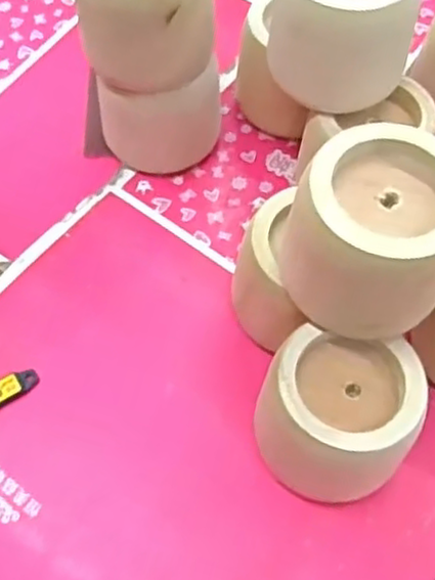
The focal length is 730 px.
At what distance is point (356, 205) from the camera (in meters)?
0.546

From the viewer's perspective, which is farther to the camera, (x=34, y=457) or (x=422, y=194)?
(x=34, y=457)

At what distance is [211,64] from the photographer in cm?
76.9

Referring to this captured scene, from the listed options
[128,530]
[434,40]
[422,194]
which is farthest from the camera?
[434,40]

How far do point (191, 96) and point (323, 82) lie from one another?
14.3 centimetres

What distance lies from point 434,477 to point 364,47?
1.321 ft

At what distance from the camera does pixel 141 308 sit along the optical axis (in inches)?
30.10

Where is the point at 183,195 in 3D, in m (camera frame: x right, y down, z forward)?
(-0.040, -0.110, 0.841)

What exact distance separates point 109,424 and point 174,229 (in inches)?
9.27

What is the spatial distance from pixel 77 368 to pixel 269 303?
0.688ft

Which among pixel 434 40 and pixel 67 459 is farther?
pixel 434 40

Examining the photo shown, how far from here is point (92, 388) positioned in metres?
0.716

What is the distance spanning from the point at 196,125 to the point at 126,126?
0.262 ft

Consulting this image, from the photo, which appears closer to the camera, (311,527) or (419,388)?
(419,388)

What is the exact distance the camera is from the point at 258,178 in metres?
0.861

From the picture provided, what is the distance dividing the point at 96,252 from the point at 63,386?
0.525 feet

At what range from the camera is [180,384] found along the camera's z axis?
721mm

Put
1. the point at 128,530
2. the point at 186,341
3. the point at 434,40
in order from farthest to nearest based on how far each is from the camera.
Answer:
1. the point at 434,40
2. the point at 186,341
3. the point at 128,530

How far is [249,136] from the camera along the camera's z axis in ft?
2.915

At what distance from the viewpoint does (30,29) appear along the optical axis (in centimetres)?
97.8

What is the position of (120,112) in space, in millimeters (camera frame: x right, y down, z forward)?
(-108, -198, 798)

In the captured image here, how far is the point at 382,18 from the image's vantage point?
64.1 centimetres

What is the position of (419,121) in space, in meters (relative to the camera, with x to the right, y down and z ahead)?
(0.205, -0.172, 0.740)
